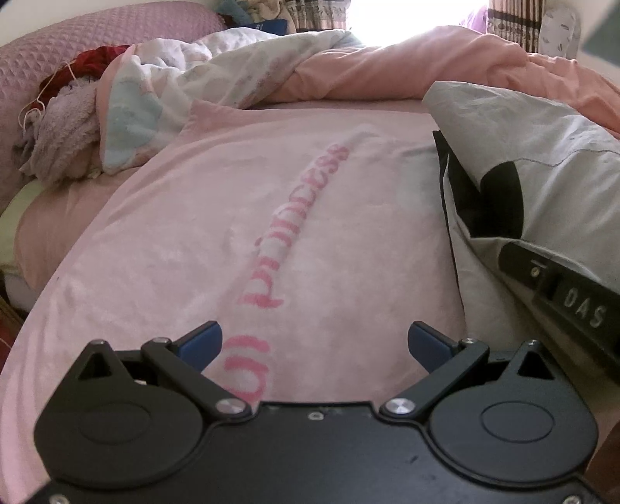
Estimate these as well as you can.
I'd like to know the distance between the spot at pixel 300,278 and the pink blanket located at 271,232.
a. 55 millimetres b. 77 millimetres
a. 55 millimetres
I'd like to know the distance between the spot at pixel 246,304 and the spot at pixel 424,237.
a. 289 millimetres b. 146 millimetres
b. 146 millimetres
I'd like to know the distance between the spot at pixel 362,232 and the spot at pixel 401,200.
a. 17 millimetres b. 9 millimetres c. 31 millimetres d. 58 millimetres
d. 58 millimetres
